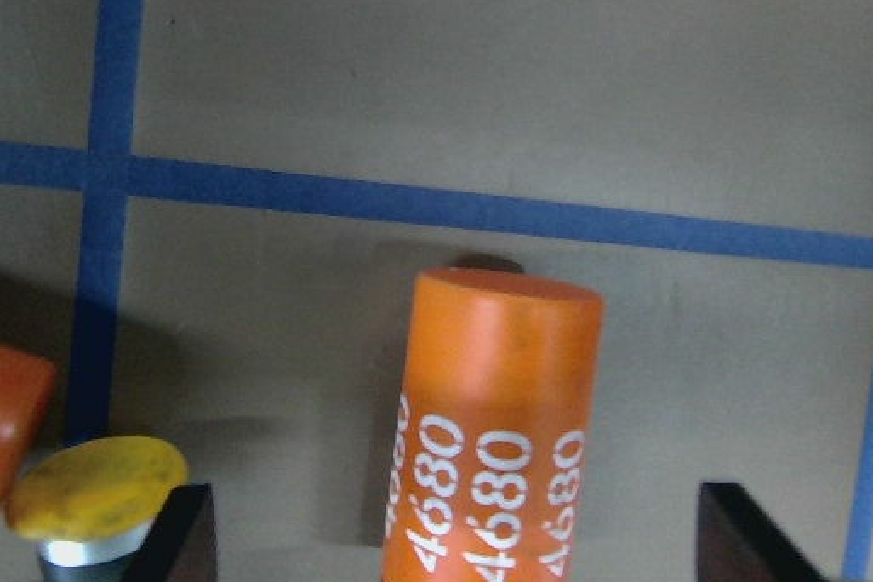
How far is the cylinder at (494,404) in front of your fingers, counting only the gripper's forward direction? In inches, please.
~0.6 inches
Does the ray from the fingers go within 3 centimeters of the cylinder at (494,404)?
Yep
